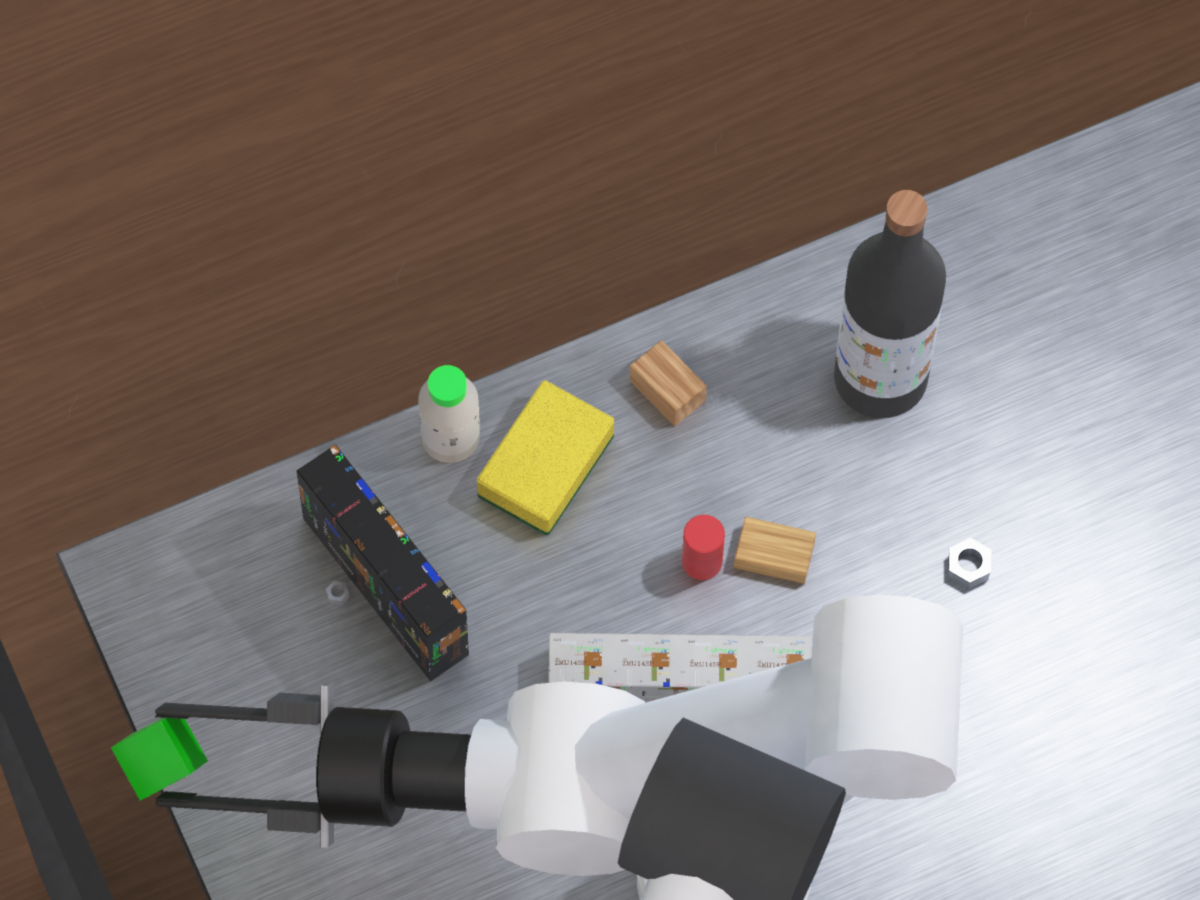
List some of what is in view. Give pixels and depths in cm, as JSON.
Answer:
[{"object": "box", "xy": [383, 563], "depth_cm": 341.5}]

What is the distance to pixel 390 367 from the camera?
437.8 cm

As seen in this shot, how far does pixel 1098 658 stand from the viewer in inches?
137.54

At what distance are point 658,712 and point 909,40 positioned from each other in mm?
1564

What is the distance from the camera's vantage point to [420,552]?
3.419m

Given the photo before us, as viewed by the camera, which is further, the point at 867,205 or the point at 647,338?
the point at 867,205

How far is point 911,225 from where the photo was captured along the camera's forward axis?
3307 millimetres

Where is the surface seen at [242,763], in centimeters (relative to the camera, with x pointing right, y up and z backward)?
(-27.6, -24.2, -345.5)

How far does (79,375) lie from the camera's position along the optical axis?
437.2 cm

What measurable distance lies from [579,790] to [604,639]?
34.4 cm

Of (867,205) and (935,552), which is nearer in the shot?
(935,552)

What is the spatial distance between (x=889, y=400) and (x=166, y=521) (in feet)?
1.905

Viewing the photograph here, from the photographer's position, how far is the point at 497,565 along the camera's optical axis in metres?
3.521

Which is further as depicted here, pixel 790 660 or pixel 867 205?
pixel 867 205

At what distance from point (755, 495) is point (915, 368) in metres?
0.166

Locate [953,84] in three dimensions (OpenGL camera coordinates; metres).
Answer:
(0.357, 0.369, -4.506)

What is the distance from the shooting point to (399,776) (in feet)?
10.436

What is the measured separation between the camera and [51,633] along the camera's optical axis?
4.265 metres
